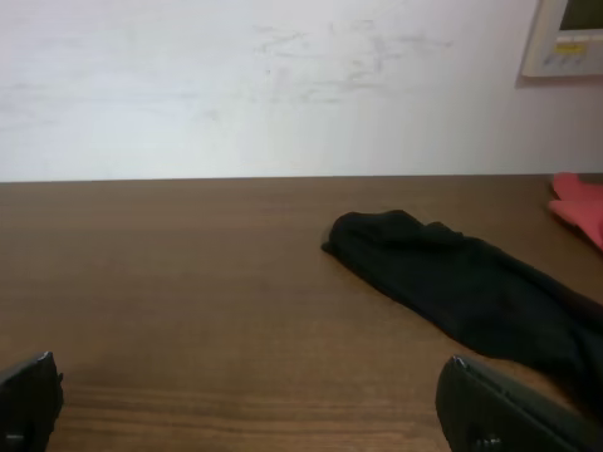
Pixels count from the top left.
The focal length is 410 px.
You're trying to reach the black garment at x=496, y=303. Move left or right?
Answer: right
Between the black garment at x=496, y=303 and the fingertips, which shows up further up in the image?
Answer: the black garment at x=496, y=303
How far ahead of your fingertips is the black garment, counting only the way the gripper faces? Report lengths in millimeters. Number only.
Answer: 209
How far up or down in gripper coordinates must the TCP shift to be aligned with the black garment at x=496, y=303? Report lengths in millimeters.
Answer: 128 down
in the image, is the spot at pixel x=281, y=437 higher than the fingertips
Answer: no
